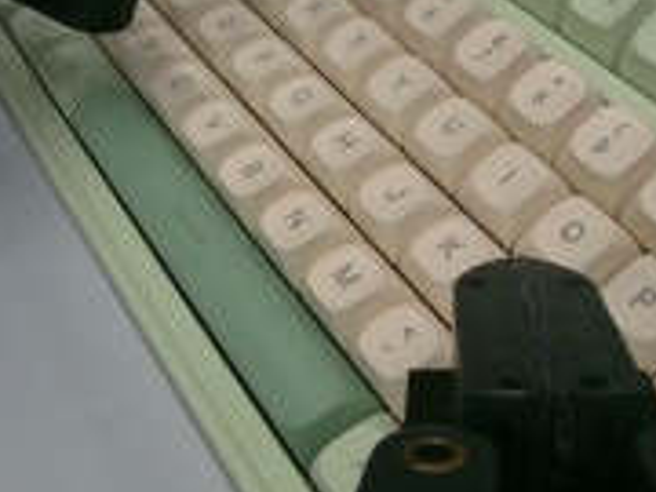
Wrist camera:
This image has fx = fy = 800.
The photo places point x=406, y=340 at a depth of 144 mm.
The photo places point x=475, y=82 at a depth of 172 mm.
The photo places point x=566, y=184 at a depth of 156 mm.
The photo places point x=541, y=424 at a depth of 70 mm.
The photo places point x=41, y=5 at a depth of 187 mm.
